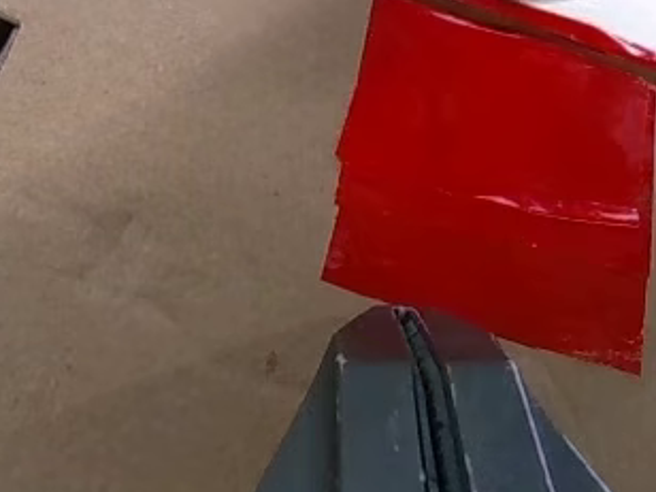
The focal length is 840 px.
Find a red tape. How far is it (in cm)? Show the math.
Position in the image: (493, 199)
Edges: (341, 137), (649, 220)
Size in the image = √((649 - 341)² + (220 - 137)²) = 319 px
Actual size ≈ 4.6 cm
Depth = focal length × actual size / size in the image = 840 × 4.6 / 319 = 12.1 cm
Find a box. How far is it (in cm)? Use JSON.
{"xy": [58, 350], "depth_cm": 9.3}
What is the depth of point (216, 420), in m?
0.094
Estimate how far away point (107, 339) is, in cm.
9.5
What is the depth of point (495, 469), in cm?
6.4
